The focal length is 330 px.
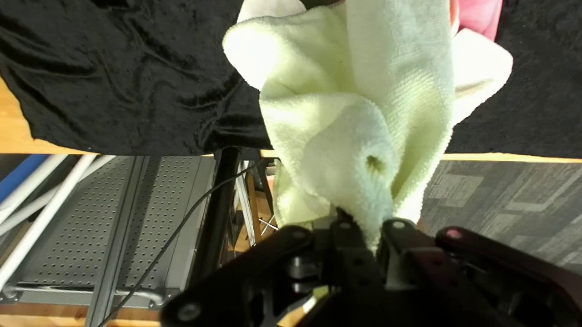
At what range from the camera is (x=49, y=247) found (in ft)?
3.41

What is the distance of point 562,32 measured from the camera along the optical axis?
37.7 centimetres

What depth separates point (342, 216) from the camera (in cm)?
13.9

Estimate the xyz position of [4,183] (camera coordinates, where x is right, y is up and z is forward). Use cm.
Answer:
(-85.6, -5.3, 99.2)

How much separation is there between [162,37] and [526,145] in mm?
539

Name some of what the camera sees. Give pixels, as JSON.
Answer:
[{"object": "pale green cloth", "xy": [405, 68]}]

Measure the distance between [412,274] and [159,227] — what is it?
3.698ft

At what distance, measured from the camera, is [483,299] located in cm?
8.0

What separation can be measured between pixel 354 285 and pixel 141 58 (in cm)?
42.8

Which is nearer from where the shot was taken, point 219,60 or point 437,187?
point 219,60

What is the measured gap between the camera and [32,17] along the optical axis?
38.8 cm

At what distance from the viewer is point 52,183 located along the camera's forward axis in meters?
1.10

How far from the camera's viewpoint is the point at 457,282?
0.09m

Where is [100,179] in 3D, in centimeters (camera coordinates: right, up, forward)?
(-70.3, -5.0, 122.2)

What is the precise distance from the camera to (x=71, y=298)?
3.115 ft

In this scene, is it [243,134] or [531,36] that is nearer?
[531,36]

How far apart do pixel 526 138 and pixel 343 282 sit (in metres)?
0.53

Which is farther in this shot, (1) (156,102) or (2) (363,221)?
(1) (156,102)
